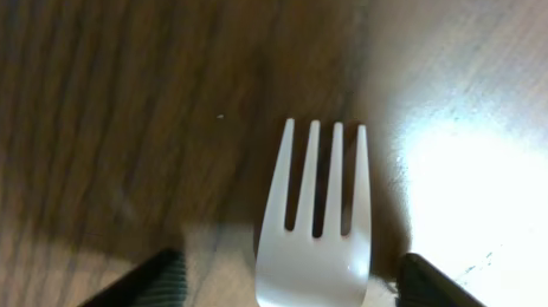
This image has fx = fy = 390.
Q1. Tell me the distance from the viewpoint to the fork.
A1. 9.4 centimeters

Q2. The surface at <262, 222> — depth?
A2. 9.4 centimeters

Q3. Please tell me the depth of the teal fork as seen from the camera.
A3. not visible

